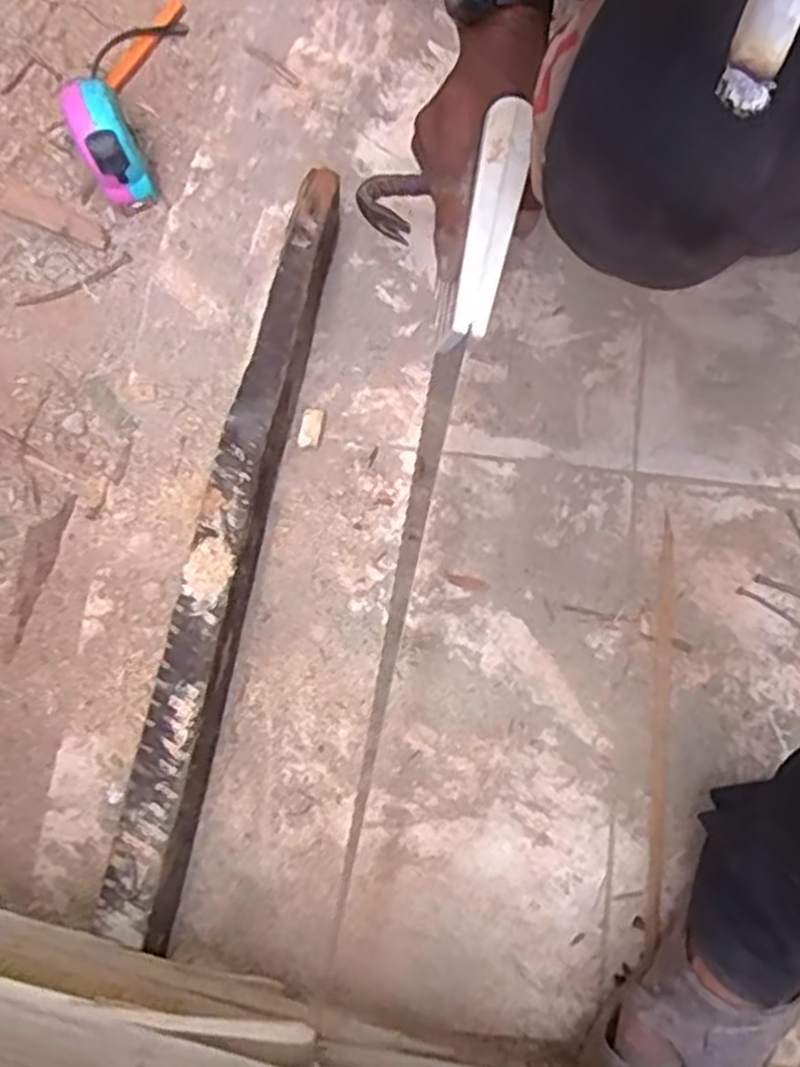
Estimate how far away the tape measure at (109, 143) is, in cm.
61.3
